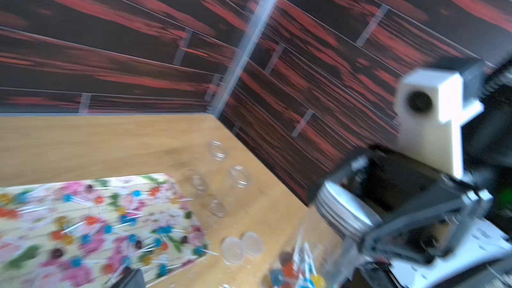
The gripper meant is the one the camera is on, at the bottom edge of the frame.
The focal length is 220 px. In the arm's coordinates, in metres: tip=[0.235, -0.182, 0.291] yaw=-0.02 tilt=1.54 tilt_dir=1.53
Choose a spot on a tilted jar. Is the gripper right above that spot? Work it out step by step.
Tilted jar: pixel (298, 273)
Spot straight below the gripper: below the image
Error right in the image ≈ 0.082 m
Error up in the image ≈ 0.060 m
Image right, in the arm's axes = (cos(yaw), sin(yaw)) = (cos(-0.02), sin(-0.02)) = (1.000, -0.020)
Image up, in the arm's axes = (-sin(yaw), cos(yaw)) = (0.020, 1.000)
Move = error right * image right + error up * image up = 0.082 * (1.000, -0.020) + 0.060 * (0.020, 1.000) = (0.083, 0.058) m
Goal = tip + move = (0.235, -0.182) + (0.083, 0.058) = (0.318, -0.124) m
Length of the move = sqrt(0.083^2 + 0.058^2) = 0.101 m
Lined up (within 0.02 m)? 0.101 >= 0.02, so no
